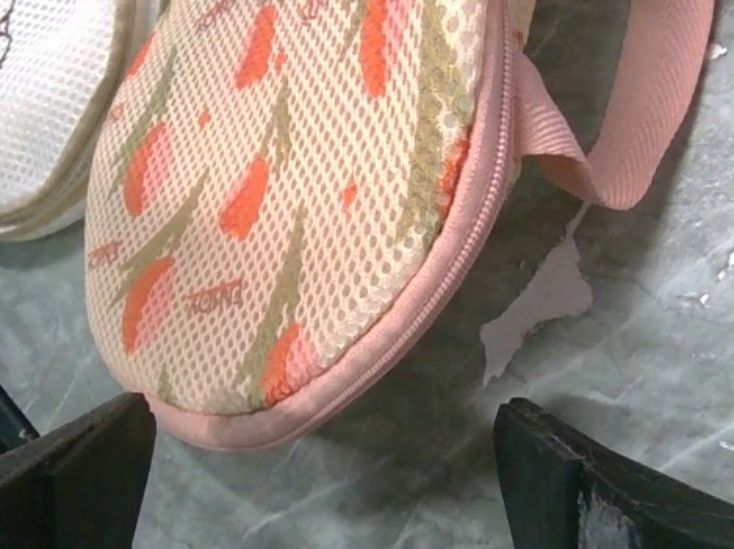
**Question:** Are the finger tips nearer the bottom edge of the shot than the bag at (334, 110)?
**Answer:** Yes.

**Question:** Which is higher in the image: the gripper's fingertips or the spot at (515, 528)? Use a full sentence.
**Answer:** The gripper's fingertips are higher in the image.

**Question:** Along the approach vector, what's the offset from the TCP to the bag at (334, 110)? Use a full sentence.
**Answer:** Only counting the approach direction, the bag at (334, 110) is forward of the fingertip plane by 0.047 metres.

